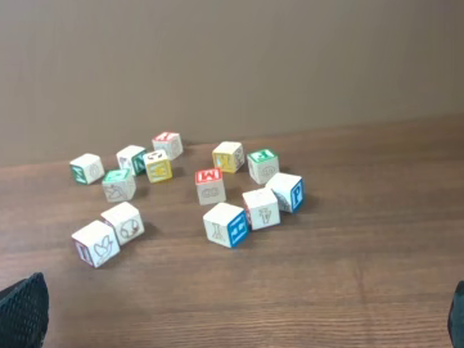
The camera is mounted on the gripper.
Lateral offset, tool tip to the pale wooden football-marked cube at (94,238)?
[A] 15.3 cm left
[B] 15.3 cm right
[A] 15.3 cm left
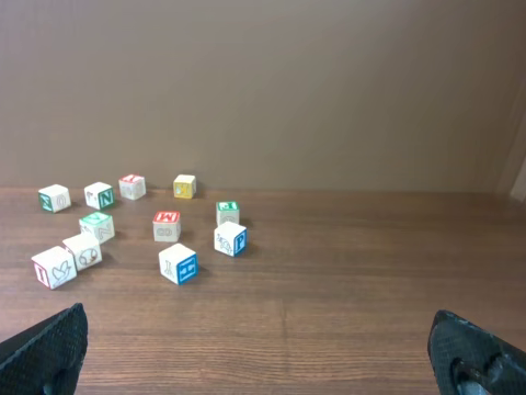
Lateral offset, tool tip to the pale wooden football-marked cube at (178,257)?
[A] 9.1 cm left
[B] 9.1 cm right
[A] 9.1 cm left
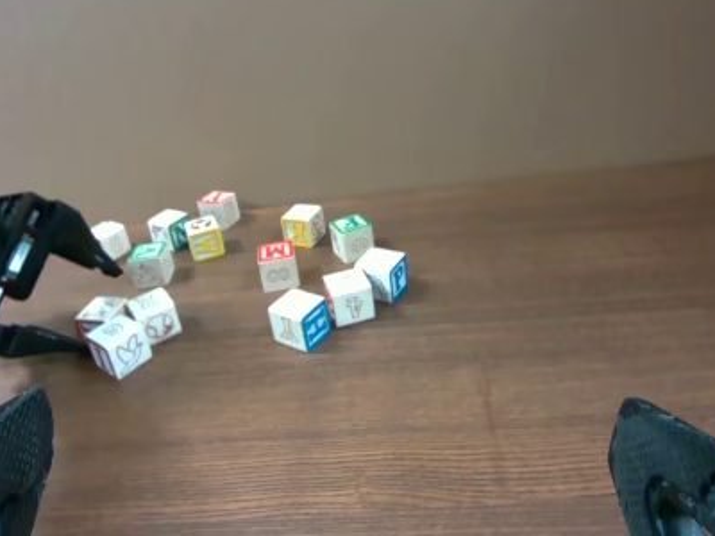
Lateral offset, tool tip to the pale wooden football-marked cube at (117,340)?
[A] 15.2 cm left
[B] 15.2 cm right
[A] 15.2 cm left
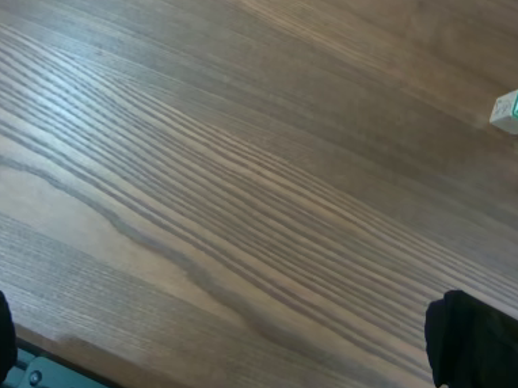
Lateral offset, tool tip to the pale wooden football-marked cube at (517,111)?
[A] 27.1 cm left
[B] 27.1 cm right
[B] 27.1 cm right
